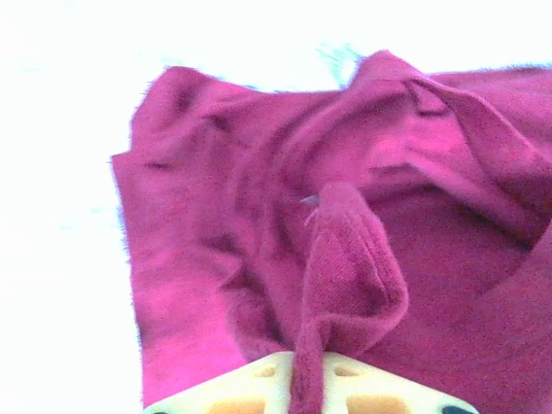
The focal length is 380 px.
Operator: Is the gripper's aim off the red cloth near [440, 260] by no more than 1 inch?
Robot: no
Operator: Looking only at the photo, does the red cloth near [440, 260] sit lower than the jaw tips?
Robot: no
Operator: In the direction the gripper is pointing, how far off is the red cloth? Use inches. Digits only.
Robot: 4.1
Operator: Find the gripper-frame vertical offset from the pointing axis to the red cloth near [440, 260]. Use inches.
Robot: down 1.2
